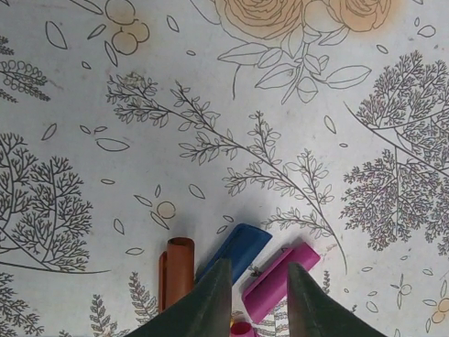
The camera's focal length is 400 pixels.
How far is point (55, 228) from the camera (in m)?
0.148
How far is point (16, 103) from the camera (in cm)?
13.2
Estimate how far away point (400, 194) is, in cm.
18.8
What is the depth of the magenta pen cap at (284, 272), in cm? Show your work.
Actual size ≈ 4.0 cm
Edges: (247, 311), (310, 246)
Apparent size = √((310 − 247)² + (311 − 246)²) = 91 px
Depth = focal length × actual size / apparent size = 400 × 4.0 / 91 = 17.6 cm
